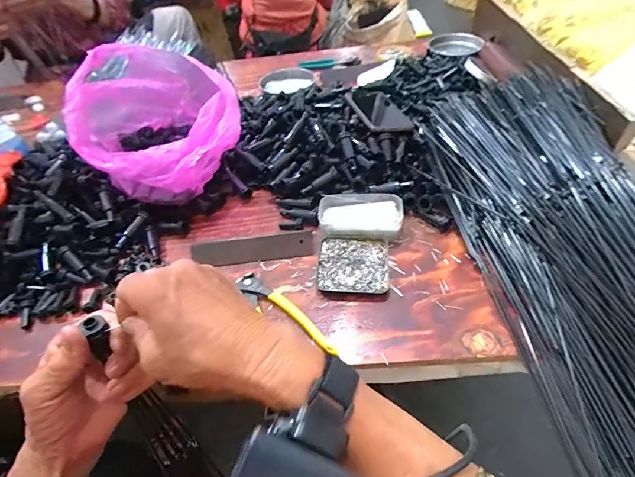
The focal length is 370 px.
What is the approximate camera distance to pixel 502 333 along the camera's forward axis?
1.393 ft

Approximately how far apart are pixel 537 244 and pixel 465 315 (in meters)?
0.125

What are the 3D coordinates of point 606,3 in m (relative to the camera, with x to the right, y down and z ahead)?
(1.524, -1.237, 1.953)

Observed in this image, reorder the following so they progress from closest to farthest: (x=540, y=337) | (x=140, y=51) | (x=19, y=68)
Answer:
(x=540, y=337) → (x=140, y=51) → (x=19, y=68)

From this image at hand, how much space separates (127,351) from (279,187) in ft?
1.188

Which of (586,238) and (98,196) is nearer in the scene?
(586,238)

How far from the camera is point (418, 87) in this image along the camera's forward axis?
0.722 metres

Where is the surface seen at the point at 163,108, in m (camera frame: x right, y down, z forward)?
(-0.281, -0.238, 0.675)

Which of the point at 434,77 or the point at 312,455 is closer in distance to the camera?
the point at 312,455

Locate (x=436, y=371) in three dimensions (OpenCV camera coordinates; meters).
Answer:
(0.144, 0.161, 0.450)

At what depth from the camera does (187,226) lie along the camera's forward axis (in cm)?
58.4

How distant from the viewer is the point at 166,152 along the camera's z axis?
538mm

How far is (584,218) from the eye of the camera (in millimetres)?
429

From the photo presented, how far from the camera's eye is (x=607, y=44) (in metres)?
1.661

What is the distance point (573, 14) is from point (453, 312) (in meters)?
2.228

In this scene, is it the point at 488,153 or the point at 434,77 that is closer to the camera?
the point at 488,153

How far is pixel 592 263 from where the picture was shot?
414 mm

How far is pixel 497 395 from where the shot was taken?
3.229 ft

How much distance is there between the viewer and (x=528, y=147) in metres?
0.496

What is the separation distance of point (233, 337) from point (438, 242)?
1.241 feet

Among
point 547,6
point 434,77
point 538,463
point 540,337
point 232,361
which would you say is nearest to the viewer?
point 232,361

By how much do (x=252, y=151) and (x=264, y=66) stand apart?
432mm

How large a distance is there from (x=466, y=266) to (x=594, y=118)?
0.282m
